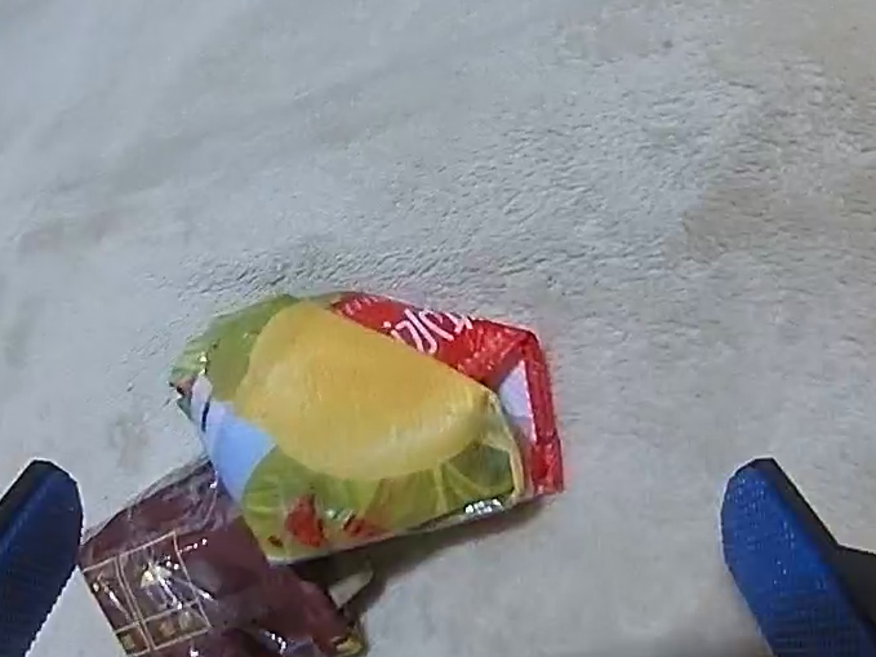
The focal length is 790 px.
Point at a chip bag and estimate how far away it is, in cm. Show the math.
Position in the image: (356, 420)
Edge pixels: (205, 448), (546, 365)
Apparent size = sqrt((546 - 205)**2 + (448 - 365)**2) = 351 px
True size ~ 6.6 cm
Distance = focal length * true size / apparent size = 790 * 6.6 / 351 = 14.9 cm
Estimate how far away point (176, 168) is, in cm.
24.0
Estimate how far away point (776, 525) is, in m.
0.091
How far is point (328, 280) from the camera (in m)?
0.182
